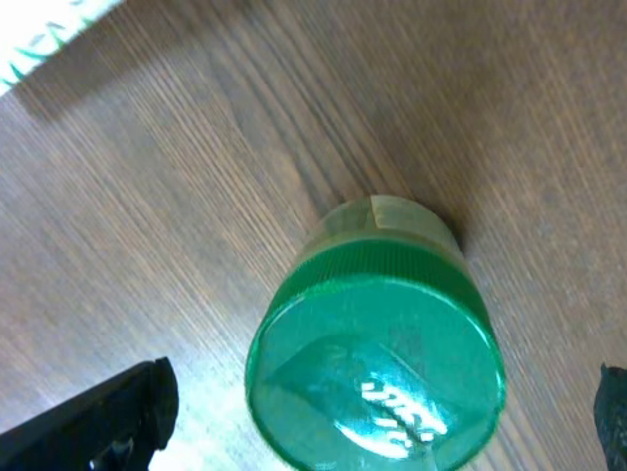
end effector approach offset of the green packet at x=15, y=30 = 8.2 cm
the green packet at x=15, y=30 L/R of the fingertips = left
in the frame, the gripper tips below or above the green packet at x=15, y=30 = below
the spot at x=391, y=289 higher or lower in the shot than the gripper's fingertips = higher
